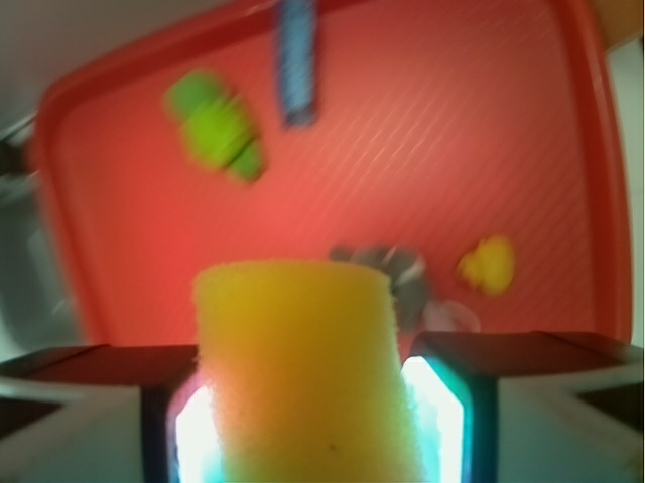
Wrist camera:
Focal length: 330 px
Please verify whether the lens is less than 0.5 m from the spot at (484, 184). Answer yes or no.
Yes.

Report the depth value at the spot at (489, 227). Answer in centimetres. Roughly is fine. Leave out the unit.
21

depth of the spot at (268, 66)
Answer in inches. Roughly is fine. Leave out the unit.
8

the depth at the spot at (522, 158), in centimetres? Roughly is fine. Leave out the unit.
20

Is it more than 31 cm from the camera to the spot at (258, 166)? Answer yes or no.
No.

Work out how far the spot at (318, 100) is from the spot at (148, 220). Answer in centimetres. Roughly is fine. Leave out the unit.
15

